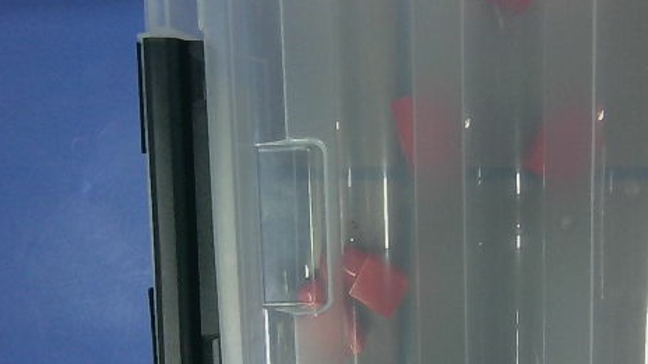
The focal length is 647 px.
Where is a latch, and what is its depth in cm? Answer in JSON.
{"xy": [181, 216], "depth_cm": 30.4}
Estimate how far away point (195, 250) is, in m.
0.31
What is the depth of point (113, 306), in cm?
48.7
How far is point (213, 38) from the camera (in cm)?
31.5
